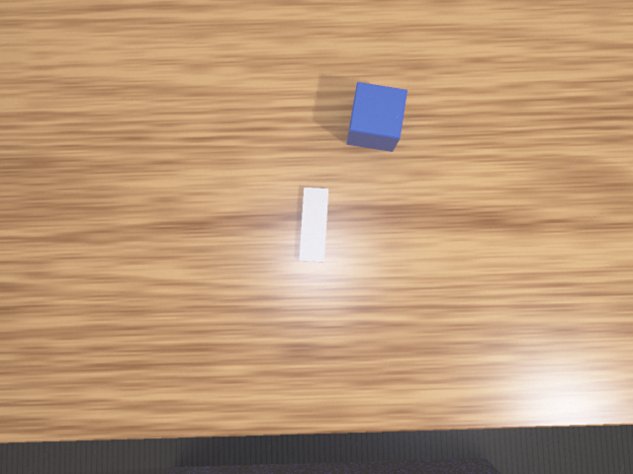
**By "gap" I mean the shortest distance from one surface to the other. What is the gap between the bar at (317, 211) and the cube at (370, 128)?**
5.1 cm.

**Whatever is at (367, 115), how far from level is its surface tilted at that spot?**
0°.

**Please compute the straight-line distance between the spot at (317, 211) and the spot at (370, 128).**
9.6 cm.

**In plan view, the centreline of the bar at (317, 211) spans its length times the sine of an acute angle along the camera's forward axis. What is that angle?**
86°.

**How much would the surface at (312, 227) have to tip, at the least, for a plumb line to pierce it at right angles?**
0°.

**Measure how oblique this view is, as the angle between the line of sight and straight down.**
5°.

